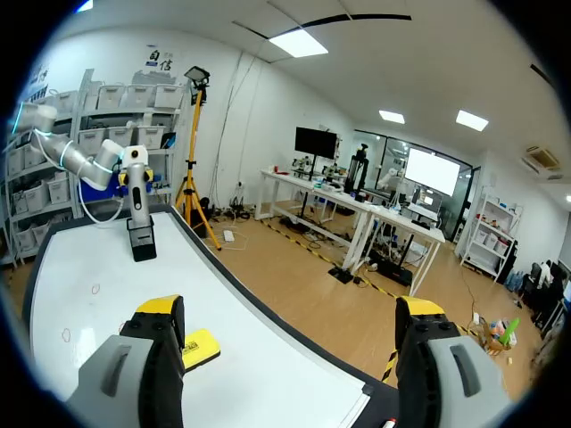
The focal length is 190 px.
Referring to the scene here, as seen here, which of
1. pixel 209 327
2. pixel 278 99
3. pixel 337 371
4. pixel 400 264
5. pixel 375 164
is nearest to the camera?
pixel 337 371

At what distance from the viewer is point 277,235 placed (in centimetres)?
245.0

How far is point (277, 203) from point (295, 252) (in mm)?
1789

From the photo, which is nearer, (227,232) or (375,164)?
(227,232)

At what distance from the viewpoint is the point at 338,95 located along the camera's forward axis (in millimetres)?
3559

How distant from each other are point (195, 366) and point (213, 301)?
0.530 feet

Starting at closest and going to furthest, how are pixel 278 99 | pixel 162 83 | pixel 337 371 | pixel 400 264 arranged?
1. pixel 337 371
2. pixel 162 83
3. pixel 400 264
4. pixel 278 99

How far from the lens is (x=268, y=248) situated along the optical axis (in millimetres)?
2111

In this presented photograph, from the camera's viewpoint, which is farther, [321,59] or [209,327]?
[321,59]

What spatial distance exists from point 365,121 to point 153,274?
19.995 ft

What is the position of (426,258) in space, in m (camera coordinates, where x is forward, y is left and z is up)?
(1.671, -1.519, -0.447)

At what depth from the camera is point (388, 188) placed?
275.9 cm

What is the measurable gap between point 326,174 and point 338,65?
191.0 centimetres

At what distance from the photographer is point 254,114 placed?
273.7 centimetres

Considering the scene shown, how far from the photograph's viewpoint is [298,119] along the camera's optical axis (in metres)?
3.483

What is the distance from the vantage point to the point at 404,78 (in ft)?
6.163

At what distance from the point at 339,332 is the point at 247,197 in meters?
2.645

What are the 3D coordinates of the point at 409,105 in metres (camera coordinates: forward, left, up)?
(2.715, -2.415, 2.270)

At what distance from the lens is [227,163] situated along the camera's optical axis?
2.732m

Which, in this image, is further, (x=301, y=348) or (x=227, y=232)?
(x=227, y=232)

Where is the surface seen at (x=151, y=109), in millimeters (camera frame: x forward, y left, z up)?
(1170, 1294, 1016)

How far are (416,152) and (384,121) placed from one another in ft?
11.519

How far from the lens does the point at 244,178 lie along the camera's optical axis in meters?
3.065
